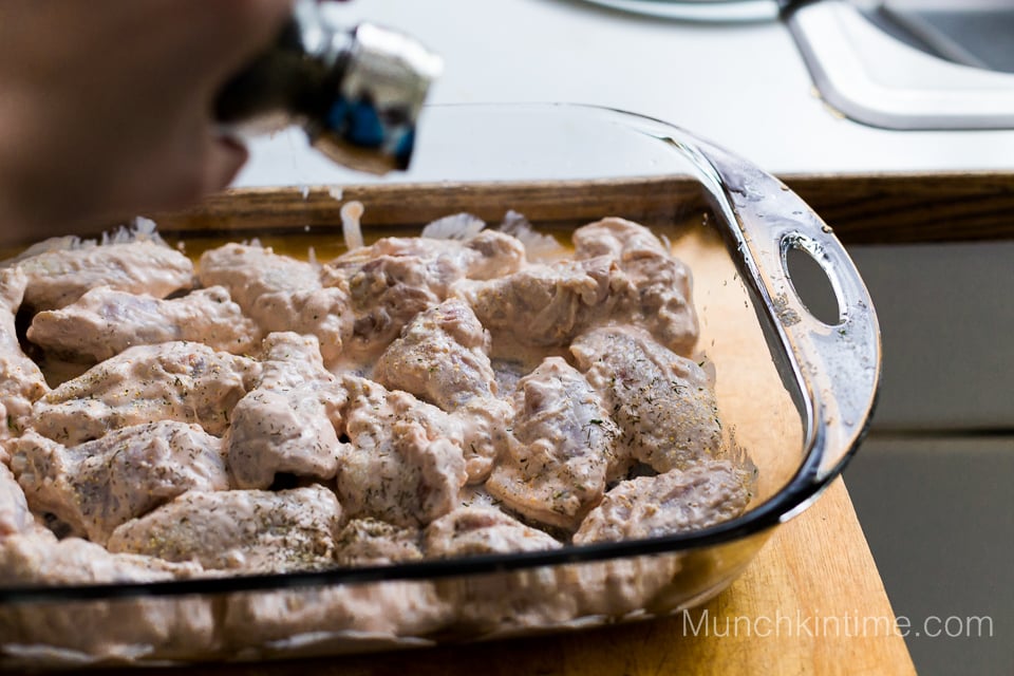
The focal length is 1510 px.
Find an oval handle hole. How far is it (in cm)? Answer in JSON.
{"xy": [812, 285], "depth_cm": 67.0}
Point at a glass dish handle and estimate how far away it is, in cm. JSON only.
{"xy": [790, 321], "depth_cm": 51.8}
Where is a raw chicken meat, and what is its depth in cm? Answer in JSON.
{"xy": [589, 293], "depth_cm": 56.0}
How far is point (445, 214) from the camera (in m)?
0.61
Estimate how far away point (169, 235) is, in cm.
59.6
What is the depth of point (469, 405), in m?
0.53
